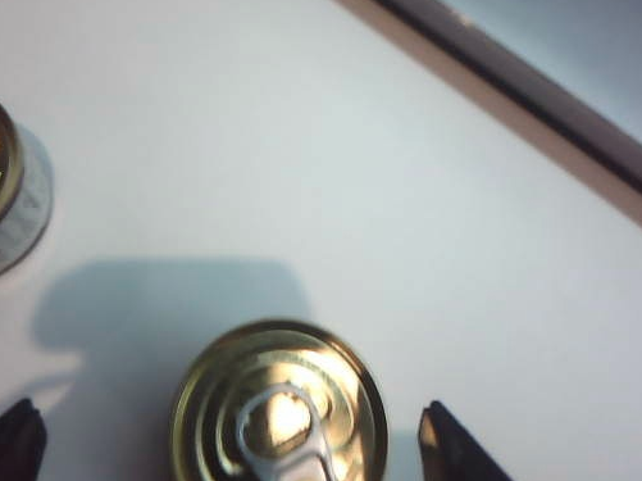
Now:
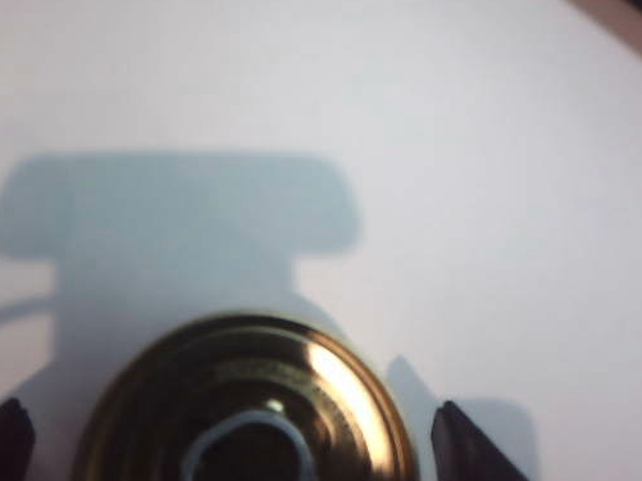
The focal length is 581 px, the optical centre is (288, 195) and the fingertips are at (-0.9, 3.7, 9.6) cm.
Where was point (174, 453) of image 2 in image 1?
[232, 412]
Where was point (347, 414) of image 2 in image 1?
[343, 389]
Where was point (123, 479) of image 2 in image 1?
[200, 427]
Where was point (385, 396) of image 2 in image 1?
[367, 380]
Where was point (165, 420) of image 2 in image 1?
[227, 390]
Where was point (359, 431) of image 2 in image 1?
[350, 401]
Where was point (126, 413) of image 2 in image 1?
[201, 386]
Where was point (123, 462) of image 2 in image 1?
[200, 416]
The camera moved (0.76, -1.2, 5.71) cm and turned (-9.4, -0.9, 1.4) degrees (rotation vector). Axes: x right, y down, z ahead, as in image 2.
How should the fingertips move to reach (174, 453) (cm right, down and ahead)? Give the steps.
Same point in image 1: (232, 412)
Lens distortion: small
With the camera's turn undone = (232, 412) rotated by (9.4, 0.9, -1.4) degrees = (247, 310)
Shift in y = 310 − 453 = -143 px
Pixels from centre = 310 − 195 = 115 px
Depth = (focal length × move down − pixels from centre × move ahead) / shift = (581 × (-1.2) − 115 × 5.71) / (-143) = (-697.2 − 656.65) / (-143) = -1353.85 / (-143) = 9.5 cm
Right of the camera = (x − centre x) × depth / focal length = (174 − 288) × 9.5 / 581 = -1.9 cm
Down from the camera = (y − centre y) × depth / focal length = (453 − 195) × 9.5 / 581 = 4.2 cm
Offset = (right, down, depth) − fingertips = (-1.9, 4.2, 9.5) − (-0.9, 3.7, 9.6) = (-1.0, 0.5, -0.1) cm
Between the fingers? yes
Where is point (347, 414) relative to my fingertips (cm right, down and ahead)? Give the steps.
Same point in image 1: (343, 389)
Lens distortion: small
With the camera's turn undone = (343, 389) rotated by (9.4, 0.9, -1.4) degrees = (353, 286)
Shift in y = 286 − 414 = -128 px
Pixels from centre = 286 − 195 = 91 px
Depth = (focal length × move down − pixels from centre × move ahead) / shift = (581 × (-1.2) − 91 × 5.71) / (-128) = (-697.2 − 519.61) / (-128) = -1216.81 / (-128) = 9.5 cm
Right of the camera = (x − centre x) × depth / focal length = (347 − 288) × 9.5 / 581 = 1.0 cm
Down from the camera = (y − centre y) × depth / focal length = (414 − 195) × 9.5 / 581 = 3.6 cm
Offset = (right, down, depth) − fingertips = (1.0, 3.6, 9.5) − (-0.9, 3.7, 9.6) = (1.9, -0.1, -0.1) cm
Between the fingers? yes
